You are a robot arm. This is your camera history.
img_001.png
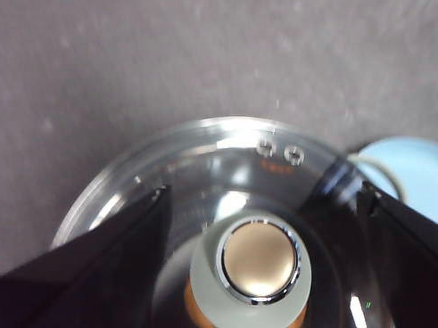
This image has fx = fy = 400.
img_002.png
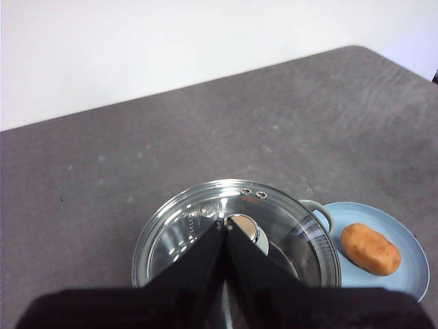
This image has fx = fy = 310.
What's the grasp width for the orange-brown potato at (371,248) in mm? Approximately 61 millimeters.
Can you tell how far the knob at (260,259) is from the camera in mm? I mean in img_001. Approximately 211 millimeters.
